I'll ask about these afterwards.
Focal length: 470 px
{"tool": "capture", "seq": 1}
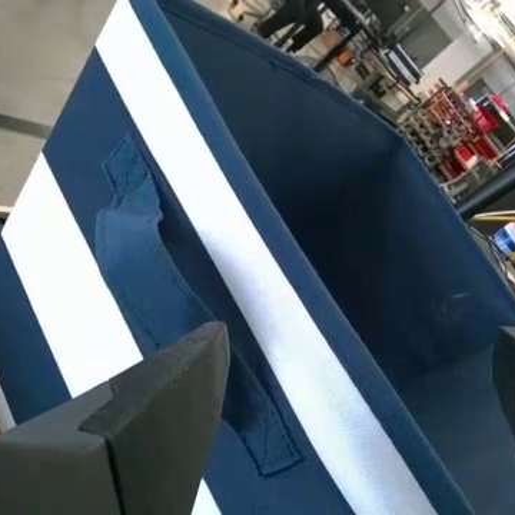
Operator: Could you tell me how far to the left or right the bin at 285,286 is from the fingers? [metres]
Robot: 0.021 left
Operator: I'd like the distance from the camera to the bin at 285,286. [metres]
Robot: 0.152
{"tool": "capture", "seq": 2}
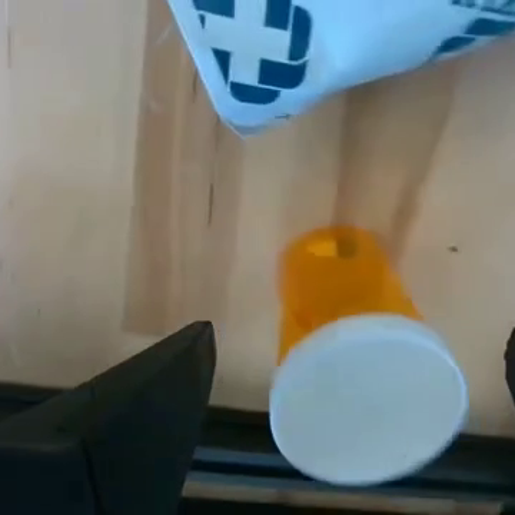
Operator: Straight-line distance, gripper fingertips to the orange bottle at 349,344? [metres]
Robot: 0.006
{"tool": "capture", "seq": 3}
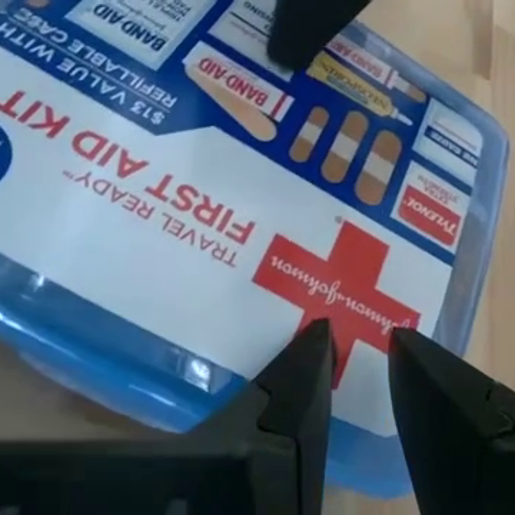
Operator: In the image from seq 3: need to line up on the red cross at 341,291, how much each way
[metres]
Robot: 0.004 left, 0.009 up
